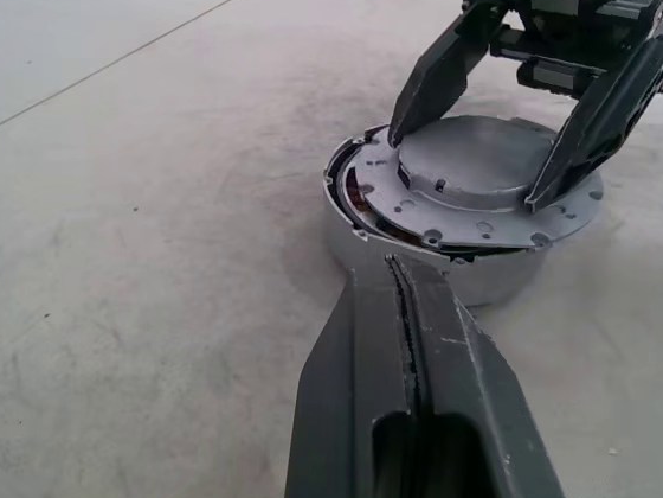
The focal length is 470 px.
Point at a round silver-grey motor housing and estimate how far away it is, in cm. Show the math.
Position in the image: (438, 199)
Endpoints: (326, 211), (597, 211)
Apparent span = 597 - 326 = 271 px
True span ≈ 9.7 cm
Depth = focal length * true span / apparent span = 470 * 9.7 / 271 = 16.8 cm
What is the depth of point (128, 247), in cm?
18.5
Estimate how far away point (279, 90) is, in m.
0.298
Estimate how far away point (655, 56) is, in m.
0.164
